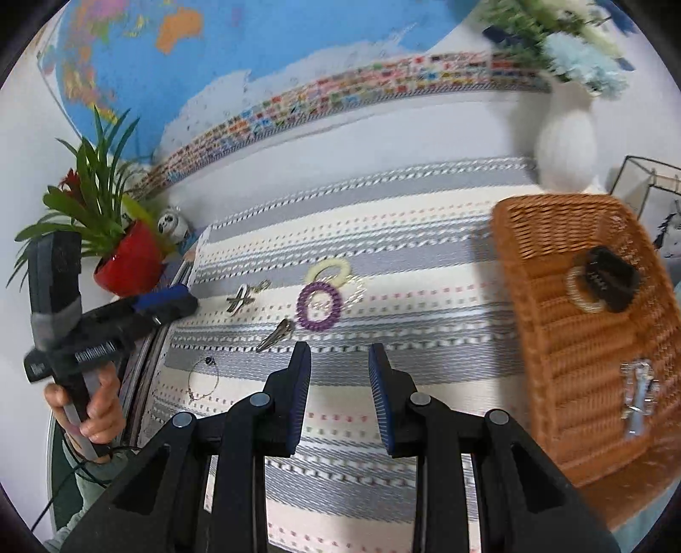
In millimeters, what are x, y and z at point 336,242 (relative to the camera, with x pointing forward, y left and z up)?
(343, 4, 53)

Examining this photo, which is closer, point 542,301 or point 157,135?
point 542,301

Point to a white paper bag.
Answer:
(651, 187)

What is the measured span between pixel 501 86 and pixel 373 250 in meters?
0.302

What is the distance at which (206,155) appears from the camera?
387 mm

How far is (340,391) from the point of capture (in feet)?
0.748

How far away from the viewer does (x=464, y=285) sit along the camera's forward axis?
0.243 meters

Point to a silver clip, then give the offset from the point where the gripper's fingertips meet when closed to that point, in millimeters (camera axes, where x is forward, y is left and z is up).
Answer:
(276, 335), offset (156, 73, -23)

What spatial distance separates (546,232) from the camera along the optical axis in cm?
19.9

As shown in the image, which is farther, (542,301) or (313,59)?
(313,59)

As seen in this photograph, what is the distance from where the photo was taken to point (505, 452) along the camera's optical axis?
0.051 metres

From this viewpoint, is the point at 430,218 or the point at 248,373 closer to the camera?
the point at 248,373

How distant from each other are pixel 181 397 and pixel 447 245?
0.394 metres

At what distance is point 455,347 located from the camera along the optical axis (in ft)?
0.698

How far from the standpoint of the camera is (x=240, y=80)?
10.70 inches

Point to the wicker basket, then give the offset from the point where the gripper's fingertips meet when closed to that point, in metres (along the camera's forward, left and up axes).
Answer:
(549,340), offset (0.034, -0.175, -0.012)

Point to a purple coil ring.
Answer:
[319, 305]

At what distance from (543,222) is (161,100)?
0.570 meters

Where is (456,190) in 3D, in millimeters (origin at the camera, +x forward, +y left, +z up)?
(315, -158, 125)

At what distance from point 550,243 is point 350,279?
0.757ft

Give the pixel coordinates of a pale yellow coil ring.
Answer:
[329,269]

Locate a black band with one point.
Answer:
(610, 279)

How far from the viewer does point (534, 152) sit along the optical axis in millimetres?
289
